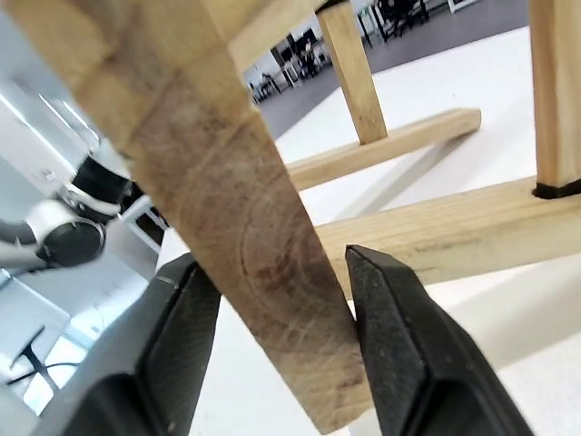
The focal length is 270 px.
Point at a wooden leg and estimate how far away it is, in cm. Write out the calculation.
Pixel: (341, 36)
Edges: (338, 78), (368, 68)
Apparent size = sqrt((368 - 338)^2 + (78 - 68)^2) = 32 px
True size: about 2.6 cm
Distance = focal length * true size / apparent size = 270 * 2.6 / 32 = 21.9 cm
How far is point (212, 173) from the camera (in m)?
0.07
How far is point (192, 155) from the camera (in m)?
0.06
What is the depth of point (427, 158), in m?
0.28
